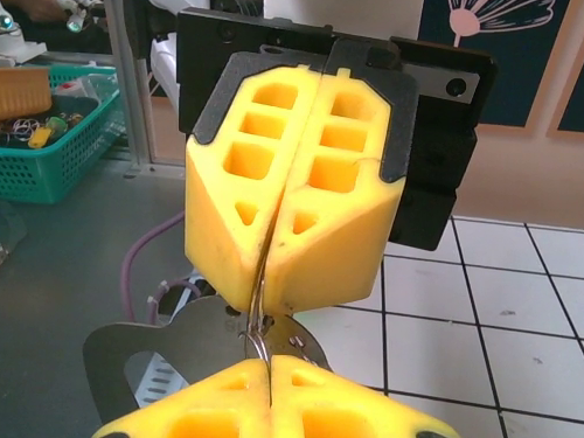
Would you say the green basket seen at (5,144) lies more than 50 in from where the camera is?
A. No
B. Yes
A.
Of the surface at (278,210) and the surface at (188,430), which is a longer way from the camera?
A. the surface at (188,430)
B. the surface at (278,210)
B.
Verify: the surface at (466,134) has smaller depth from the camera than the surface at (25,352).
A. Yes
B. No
A.
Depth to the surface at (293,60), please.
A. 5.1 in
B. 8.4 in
A.
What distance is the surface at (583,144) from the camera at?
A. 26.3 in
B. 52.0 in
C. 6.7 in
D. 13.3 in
A.
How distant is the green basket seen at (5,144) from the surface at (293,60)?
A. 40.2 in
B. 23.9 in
B.
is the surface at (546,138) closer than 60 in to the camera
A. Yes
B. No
A.
